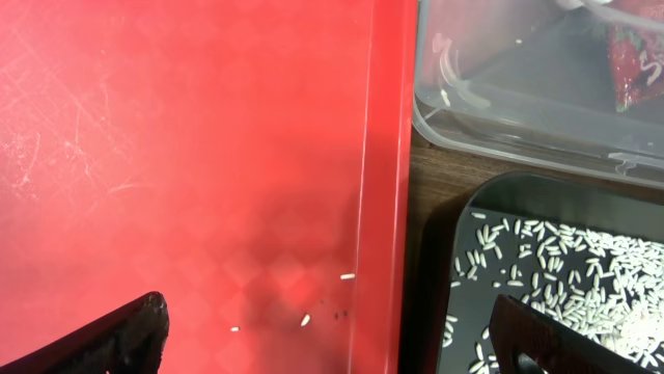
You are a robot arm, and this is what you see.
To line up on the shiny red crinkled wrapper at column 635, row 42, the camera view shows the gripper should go up.
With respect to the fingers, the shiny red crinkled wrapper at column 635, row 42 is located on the right.
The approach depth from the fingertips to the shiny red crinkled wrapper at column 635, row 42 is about 116 millimetres.
